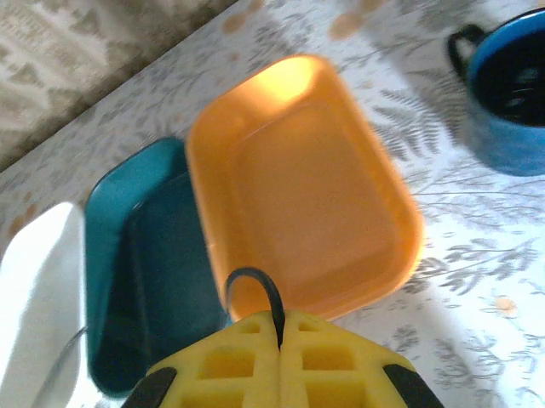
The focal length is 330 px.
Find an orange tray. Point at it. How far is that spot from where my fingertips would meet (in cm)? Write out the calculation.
Where the fingertips would meet: at (279, 330), depth ≈ 9.3 cm
Orange tray: at (305, 201), depth ≈ 33.4 cm
Ahead = object depth - fingertip depth = 33.4 - 9.3 = 24.1 cm
Right of the fingertips ≈ 2.9 cm
Down from the fingertips ≈ -3.7 cm
Total distance = √(ahead² + right² + down²) = √(24.1² + 2.9² + (-3.7)²) = 24.6 cm
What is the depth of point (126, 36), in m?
0.515
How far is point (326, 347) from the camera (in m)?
0.072
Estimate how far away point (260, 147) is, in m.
0.380
